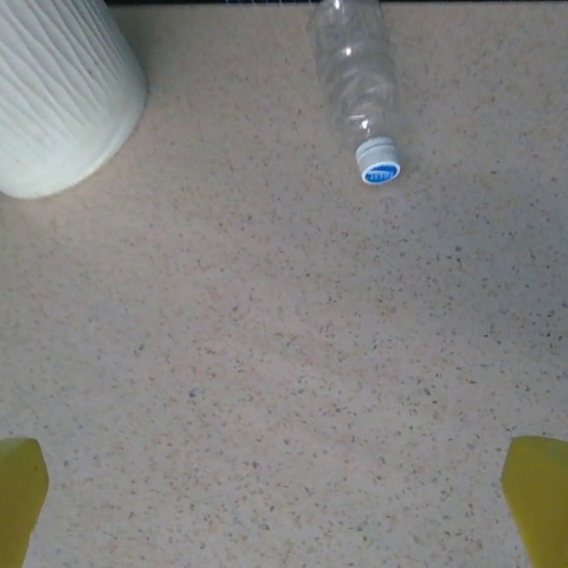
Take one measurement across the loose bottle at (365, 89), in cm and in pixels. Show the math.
Real size ≈ 5.7 cm
Endpoints: (324, 98), (397, 83)
Apparent size = √((397 − 324)² + (98 − 83)²) = 75 px
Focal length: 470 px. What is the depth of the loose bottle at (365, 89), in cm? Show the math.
Distance = focal length × real size / apparent size = 470 × 5.7 / 75 = 35.7 cm
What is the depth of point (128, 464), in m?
0.340
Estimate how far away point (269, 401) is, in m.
0.326
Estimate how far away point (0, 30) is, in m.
0.361
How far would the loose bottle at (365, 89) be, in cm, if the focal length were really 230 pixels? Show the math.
Distance = focal length × real size / apparent size = 230 × 5.7 / 75 = 17.5 cm
